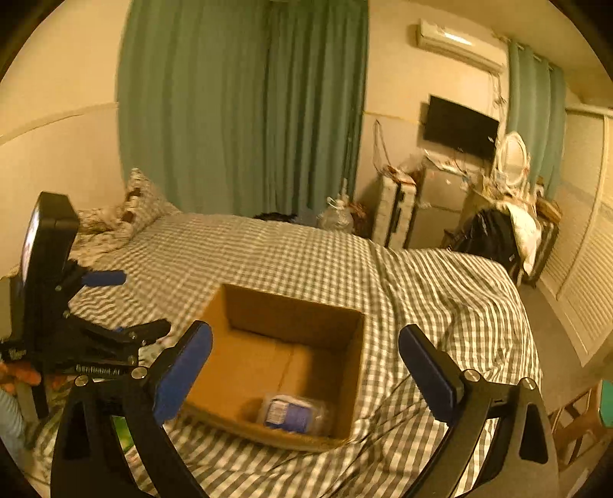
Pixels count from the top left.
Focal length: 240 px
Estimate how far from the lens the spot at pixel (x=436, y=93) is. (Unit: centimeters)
roughly 147.8 centimeters
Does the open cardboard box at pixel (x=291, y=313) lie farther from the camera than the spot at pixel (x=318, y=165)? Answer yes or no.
no
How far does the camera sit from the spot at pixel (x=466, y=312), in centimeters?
roughly 37.1 centimeters
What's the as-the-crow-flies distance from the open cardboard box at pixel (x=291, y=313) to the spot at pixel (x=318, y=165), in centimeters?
roughly 204.6 centimeters
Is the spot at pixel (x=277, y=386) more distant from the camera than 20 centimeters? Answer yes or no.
yes
